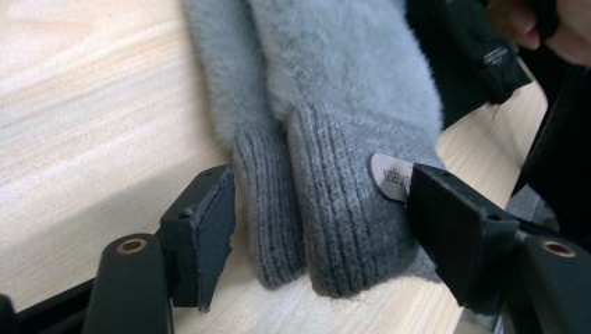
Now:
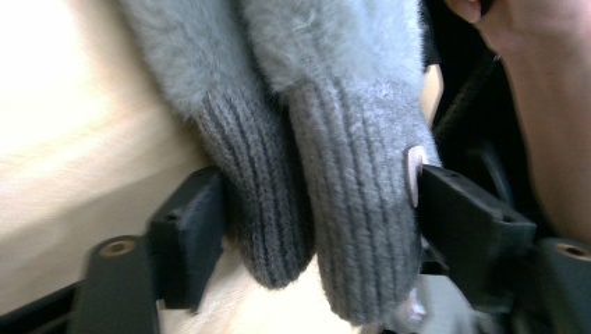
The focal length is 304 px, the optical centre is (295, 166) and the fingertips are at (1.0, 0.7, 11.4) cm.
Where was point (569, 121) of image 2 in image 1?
out of view
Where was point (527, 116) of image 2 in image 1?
out of view
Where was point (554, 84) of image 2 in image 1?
out of view
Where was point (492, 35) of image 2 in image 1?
[568, 51]
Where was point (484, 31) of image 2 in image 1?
[556, 49]
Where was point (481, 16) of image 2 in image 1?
[543, 40]
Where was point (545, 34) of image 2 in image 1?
out of view
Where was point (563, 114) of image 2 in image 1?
out of view
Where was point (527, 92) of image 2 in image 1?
out of view
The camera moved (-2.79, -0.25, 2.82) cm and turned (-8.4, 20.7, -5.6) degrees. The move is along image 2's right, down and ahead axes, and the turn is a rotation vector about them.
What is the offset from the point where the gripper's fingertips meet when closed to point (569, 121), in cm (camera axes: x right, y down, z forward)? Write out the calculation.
In image 1: out of view, so can't triangulate
Estimated depth ≈ 22.6 cm
Right of the camera ≈ 20.6 cm
Down from the camera ≈ -3.4 cm
Offset = (right, down, depth) - fingertips = (20.6, -3.4, 22.6) - (1.0, 0.7, 11.4) = (19.6, -4.1, 11.2) cm
If I closed now, would that point be between the fingertips? no
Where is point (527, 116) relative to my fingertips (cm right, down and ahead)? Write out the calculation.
In image 1: out of view, so can't triangulate
Estimated depth ≈ 24.3 cm
Right of the camera ≈ 18.8 cm
Down from the camera ≈ -4.1 cm
Offset = (right, down, depth) - fingertips = (18.8, -4.1, 24.3) - (1.0, 0.7, 11.4) = (17.8, -4.8, 12.9) cm
If I closed now, would that point be between the fingertips? no
